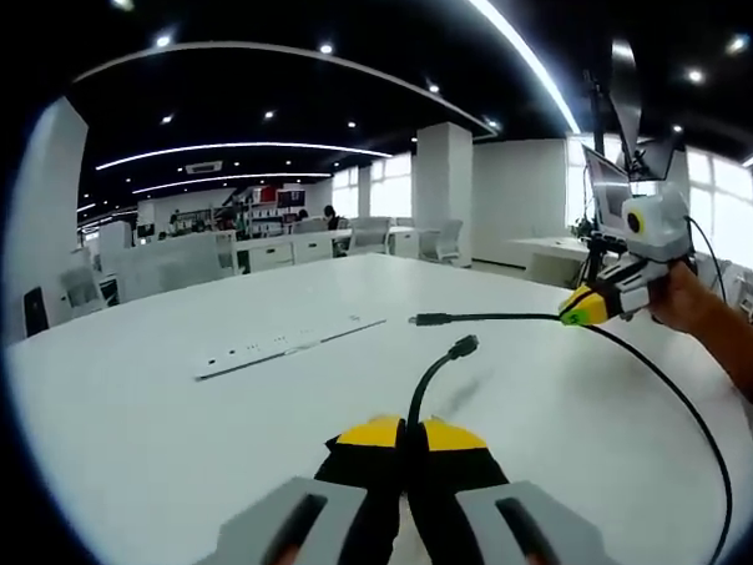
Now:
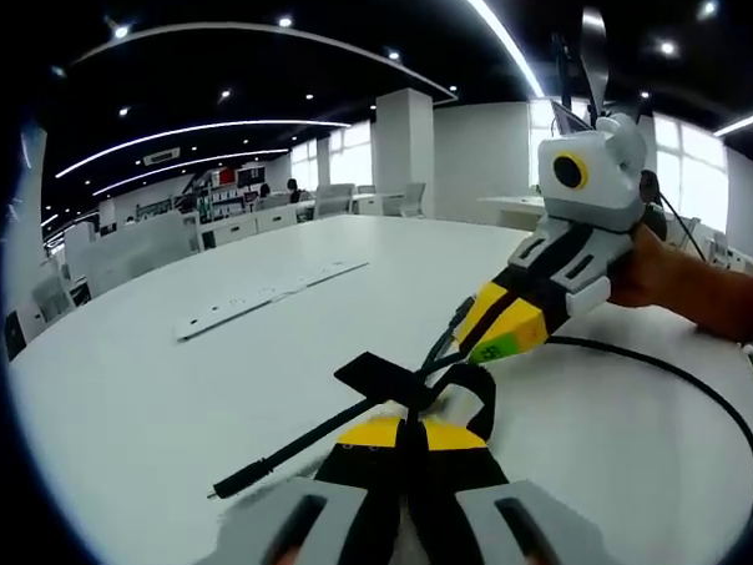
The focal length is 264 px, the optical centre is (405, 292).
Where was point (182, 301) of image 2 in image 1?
[205, 333]
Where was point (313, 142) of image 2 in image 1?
[355, 170]
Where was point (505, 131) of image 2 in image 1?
[542, 169]
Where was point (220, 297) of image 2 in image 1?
[240, 339]
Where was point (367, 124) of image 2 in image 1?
[407, 156]
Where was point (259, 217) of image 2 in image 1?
[296, 241]
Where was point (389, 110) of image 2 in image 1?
[429, 143]
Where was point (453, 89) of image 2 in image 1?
[492, 124]
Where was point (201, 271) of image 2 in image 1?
[227, 301]
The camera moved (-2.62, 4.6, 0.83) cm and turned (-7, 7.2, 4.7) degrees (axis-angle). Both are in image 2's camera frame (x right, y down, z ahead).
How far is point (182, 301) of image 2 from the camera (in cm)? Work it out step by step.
Same point in image 1: (205, 333)
Lens distortion: too large to triangulate
Estimated depth ≈ 30.5 cm
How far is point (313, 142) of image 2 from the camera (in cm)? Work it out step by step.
Same point in image 1: (355, 170)
Lens distortion: too large to triangulate
Estimated depth ≈ 624.8 cm
